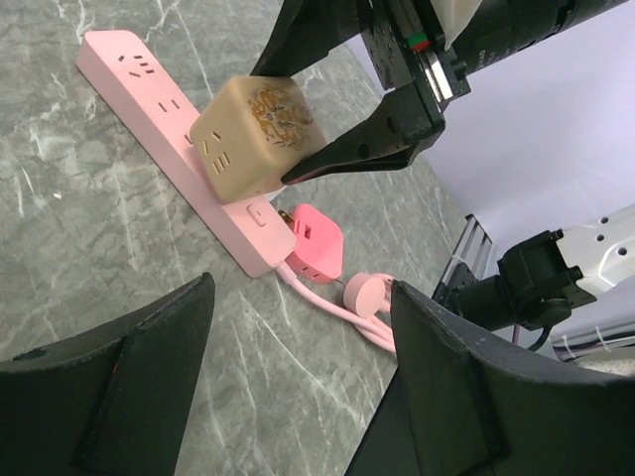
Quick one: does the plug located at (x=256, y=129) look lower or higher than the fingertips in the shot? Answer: Higher.
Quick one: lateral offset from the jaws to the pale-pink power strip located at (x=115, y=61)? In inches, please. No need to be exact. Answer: 5 inches to the left.
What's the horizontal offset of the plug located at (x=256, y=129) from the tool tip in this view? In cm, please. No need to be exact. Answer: 3 centimeters to the left.
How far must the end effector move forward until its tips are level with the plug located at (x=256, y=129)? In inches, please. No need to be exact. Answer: Around 4 inches.
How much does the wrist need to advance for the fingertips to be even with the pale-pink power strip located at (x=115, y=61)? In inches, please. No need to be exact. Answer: Around 7 inches.
